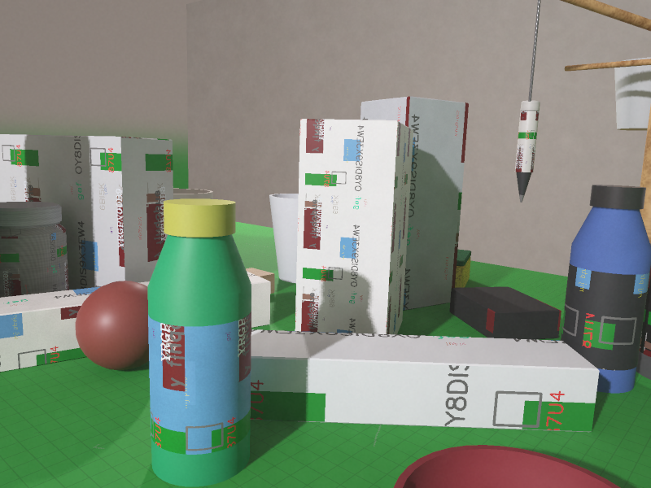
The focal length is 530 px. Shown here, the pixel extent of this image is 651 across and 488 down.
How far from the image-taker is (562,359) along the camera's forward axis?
28.6cm

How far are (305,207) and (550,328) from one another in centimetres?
22.7

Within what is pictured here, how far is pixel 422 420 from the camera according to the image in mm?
279

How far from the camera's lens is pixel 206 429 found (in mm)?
220

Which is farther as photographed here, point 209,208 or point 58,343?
point 58,343

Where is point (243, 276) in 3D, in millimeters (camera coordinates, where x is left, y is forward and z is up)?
(35, 226, -14)

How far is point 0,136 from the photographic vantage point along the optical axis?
0.467 m

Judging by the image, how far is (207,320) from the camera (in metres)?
0.213

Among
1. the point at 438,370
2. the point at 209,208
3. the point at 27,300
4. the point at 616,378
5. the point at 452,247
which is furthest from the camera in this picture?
the point at 452,247

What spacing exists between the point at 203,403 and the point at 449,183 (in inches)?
13.69

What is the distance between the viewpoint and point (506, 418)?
27.8 centimetres

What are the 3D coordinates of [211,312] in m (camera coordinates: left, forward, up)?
(0.046, 0.213, -0.028)

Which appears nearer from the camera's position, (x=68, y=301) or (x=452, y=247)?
(x=68, y=301)

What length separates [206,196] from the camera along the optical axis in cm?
55.0

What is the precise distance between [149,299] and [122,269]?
218 millimetres

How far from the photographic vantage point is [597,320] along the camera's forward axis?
325 millimetres

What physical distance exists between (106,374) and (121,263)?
4.45 inches

